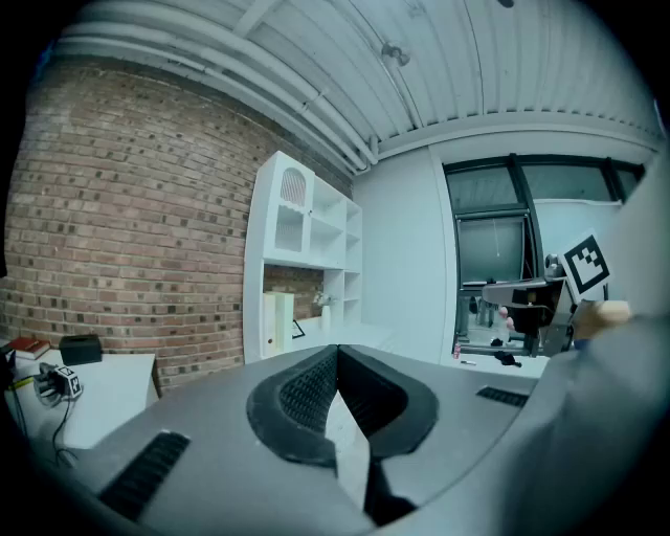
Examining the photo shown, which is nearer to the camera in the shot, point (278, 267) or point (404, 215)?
point (278, 267)

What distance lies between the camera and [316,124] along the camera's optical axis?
109.9 cm

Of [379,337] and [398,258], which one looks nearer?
[379,337]

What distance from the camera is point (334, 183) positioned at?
5.645ft

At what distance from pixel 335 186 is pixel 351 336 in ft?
5.223

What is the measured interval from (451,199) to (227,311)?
7.739ft

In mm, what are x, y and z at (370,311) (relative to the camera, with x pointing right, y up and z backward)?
(356, -471, -1637)

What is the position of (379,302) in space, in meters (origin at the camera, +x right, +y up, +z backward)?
(0.445, -0.360, -1.595)

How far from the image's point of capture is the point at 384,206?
167.7 centimetres

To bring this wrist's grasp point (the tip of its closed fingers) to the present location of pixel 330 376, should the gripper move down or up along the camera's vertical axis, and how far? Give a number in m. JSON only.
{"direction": "down", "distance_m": 0.019}

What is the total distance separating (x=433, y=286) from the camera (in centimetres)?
133.1

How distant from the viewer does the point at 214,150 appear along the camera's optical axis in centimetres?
72.4

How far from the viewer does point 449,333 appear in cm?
120.5

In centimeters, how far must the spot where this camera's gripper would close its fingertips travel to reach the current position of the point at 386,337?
114.7

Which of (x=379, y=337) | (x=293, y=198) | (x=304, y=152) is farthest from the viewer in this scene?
(x=304, y=152)

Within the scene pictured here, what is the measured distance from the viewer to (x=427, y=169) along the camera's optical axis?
1432 mm

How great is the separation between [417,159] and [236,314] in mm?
2275

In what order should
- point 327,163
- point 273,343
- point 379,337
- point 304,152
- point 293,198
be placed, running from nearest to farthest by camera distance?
point 273,343, point 293,198, point 379,337, point 304,152, point 327,163

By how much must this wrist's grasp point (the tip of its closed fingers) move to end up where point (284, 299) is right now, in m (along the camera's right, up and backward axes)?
(-0.285, -0.119, -0.694)

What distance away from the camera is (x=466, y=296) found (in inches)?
56.57

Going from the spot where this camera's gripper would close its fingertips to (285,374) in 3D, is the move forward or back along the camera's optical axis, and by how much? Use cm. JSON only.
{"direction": "back", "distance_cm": 4.2}

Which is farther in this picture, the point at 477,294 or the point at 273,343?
the point at 477,294

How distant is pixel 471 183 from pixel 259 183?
85.95 inches

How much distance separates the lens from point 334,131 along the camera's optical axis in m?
1.308

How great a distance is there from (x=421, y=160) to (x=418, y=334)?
1870mm

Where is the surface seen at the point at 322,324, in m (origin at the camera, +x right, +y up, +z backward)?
(-0.109, -0.451, -1.216)

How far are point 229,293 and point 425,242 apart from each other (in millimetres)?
1659
